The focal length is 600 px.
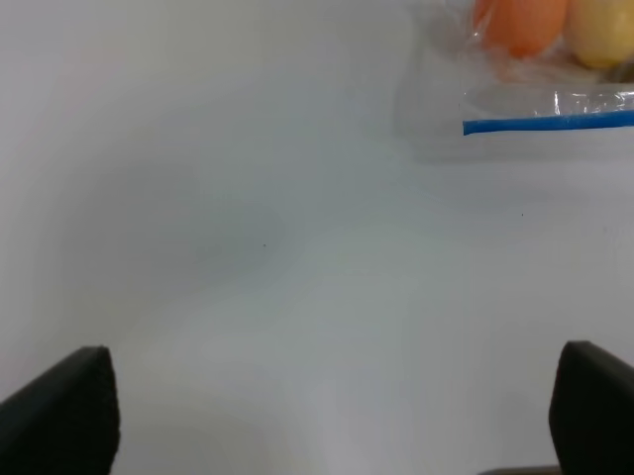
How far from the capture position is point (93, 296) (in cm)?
38.5

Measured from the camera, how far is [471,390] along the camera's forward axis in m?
0.369

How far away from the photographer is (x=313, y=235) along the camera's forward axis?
1.283 feet

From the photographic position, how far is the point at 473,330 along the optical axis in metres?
0.377

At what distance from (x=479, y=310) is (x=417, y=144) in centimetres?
11.5

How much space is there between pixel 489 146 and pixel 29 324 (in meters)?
0.317

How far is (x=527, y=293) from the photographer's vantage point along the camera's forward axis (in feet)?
1.251

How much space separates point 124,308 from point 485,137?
0.261 meters

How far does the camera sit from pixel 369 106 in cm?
40.9

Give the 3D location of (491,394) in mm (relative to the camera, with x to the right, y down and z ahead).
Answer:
(107, 97, 368)

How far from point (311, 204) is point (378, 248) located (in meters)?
0.053

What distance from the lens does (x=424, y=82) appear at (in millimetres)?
412

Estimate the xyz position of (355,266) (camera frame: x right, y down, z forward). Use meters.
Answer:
(0.025, 0.021, 0.386)

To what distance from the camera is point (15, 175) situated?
0.403 m

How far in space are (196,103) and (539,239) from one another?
0.244 meters

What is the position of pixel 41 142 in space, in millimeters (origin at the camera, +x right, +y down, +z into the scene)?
(-184, -61, 407)

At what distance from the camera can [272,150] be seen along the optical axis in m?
0.404

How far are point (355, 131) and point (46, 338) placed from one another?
23.8 centimetres
